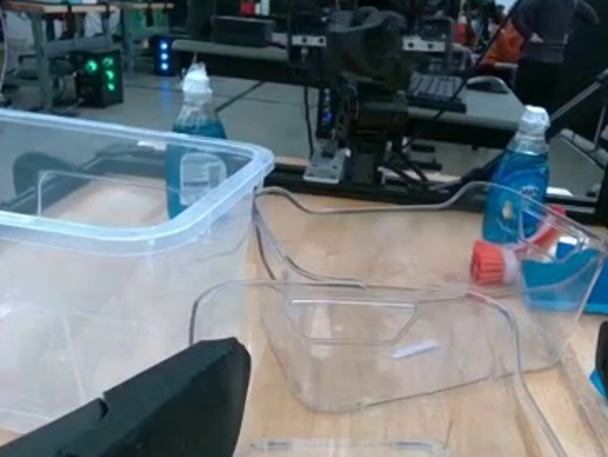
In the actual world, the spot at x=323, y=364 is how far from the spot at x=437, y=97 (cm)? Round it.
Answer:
It's about 86 centimetres.
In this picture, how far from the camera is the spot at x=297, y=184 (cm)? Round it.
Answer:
Somewhere near 78 centimetres.
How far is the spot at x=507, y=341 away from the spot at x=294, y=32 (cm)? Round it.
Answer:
Just about 40 centimetres.
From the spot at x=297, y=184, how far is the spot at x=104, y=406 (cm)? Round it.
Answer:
Approximately 71 centimetres.
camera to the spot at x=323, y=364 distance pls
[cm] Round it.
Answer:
40 centimetres.
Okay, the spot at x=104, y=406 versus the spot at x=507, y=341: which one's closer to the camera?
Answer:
Looks like the spot at x=104, y=406.
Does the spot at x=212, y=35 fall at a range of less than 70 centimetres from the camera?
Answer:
No
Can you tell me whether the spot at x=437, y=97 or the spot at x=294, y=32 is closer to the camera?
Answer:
The spot at x=294, y=32.
